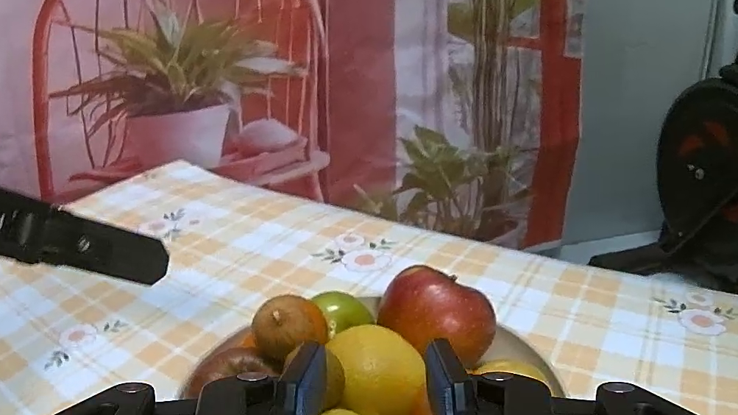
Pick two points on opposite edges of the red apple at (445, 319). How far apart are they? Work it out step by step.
Physical size ~ 6.4 cm
Opposite edges: (387, 286), (490, 345)
Size in the image = sqrt((490 - 387)**2 + (345 - 286)**2) = 119 px
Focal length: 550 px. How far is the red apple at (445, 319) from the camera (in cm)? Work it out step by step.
Depth = focal length * physical size / size in the image = 550 * 6.4 / 119 = 29.6 cm
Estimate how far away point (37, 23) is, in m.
0.565
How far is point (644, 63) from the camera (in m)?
1.338
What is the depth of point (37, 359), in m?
0.315
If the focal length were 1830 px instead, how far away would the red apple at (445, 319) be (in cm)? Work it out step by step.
Depth = focal length * physical size / size in the image = 1830 * 6.4 / 119 = 98.4 cm
